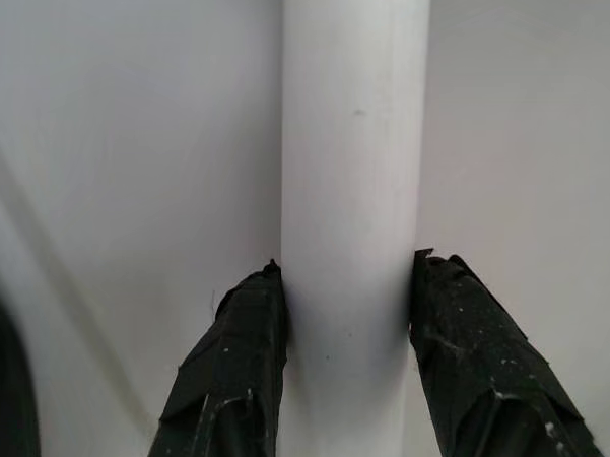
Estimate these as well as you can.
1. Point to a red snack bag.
no red snack bag visible
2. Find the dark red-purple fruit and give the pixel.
no dark red-purple fruit in view
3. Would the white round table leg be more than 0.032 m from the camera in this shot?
yes
